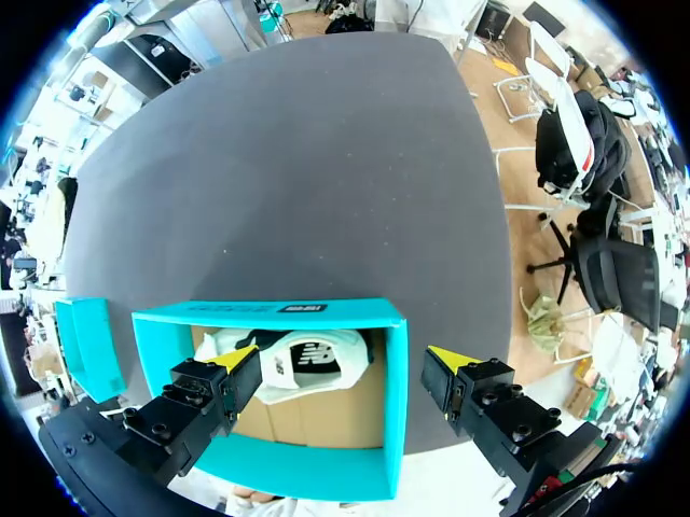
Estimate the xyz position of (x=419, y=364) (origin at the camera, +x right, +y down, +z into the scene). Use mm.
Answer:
(124, 163, 330)

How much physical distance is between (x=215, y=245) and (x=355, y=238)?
0.246 metres

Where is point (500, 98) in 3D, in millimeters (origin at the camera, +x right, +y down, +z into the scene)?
(1175, -1235, 1046)

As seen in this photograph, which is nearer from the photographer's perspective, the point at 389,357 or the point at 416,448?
the point at 389,357

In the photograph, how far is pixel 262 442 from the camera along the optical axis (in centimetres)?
33.0

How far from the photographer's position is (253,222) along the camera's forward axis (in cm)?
35.4

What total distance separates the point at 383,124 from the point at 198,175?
0.366 metres

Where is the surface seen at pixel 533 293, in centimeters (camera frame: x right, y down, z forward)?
(115.0, 18.0, 102.0)

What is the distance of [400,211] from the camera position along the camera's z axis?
0.338m

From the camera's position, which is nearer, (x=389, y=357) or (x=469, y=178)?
(x=389, y=357)

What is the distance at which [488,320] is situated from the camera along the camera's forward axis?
1.061 ft

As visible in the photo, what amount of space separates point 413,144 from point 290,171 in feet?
0.700

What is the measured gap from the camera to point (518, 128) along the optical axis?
1.040 meters

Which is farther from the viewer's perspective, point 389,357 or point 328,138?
point 328,138

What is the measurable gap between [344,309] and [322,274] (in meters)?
0.097

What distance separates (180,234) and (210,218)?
84mm

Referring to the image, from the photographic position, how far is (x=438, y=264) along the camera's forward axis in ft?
1.089

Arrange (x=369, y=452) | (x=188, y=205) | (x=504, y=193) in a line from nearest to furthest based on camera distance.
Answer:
1. (x=369, y=452)
2. (x=188, y=205)
3. (x=504, y=193)

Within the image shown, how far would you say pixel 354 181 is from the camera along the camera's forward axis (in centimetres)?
34.4

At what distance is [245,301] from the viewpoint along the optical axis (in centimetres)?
35.1

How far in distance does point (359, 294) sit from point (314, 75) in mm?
448

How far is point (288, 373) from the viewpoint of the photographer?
0.240 m

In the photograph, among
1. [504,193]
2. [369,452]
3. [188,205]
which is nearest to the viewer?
[369,452]
